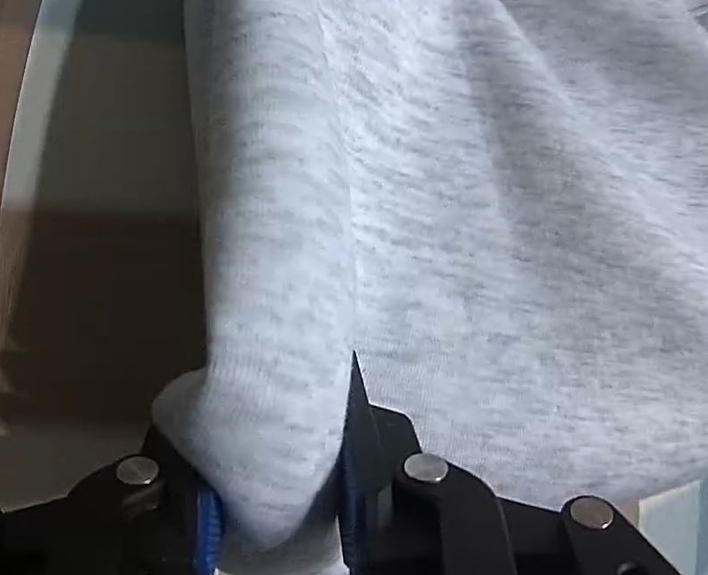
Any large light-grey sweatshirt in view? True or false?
true

